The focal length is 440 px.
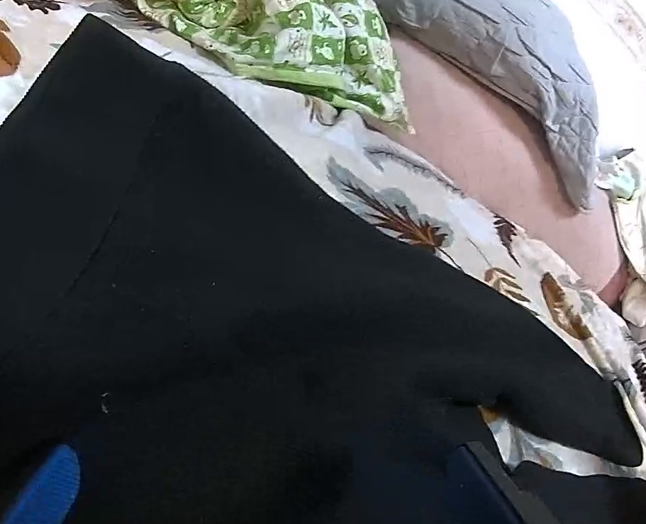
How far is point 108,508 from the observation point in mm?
95

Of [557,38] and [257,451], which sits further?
[557,38]

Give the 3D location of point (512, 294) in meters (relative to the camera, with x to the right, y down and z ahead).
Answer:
(0.200, 0.028, 0.429)

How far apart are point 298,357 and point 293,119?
259mm

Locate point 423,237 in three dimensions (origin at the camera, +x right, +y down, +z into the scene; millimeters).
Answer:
(85, -22, 364)

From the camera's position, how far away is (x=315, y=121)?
0.400m

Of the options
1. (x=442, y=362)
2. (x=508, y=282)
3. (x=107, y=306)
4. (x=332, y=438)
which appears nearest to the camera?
(x=107, y=306)

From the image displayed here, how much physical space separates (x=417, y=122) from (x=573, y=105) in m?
0.261

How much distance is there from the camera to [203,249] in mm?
167

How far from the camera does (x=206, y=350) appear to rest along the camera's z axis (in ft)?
0.473

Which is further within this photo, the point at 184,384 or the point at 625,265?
the point at 625,265

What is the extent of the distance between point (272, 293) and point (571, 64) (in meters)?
0.656

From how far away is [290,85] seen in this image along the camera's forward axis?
0.442 meters

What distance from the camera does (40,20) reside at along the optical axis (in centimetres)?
28.2

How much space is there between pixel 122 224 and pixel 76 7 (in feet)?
1.173

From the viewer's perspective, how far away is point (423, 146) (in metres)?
0.632

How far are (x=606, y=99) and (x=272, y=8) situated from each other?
849mm

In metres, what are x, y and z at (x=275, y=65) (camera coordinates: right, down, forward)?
(-0.042, -0.200, 0.410)

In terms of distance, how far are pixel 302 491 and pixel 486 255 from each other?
1.241 ft

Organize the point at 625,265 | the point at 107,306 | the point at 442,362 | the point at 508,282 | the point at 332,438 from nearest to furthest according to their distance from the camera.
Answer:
the point at 107,306, the point at 332,438, the point at 442,362, the point at 508,282, the point at 625,265

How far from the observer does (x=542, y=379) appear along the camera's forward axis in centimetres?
25.7

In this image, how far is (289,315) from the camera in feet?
0.568

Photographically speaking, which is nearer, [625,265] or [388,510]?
[388,510]
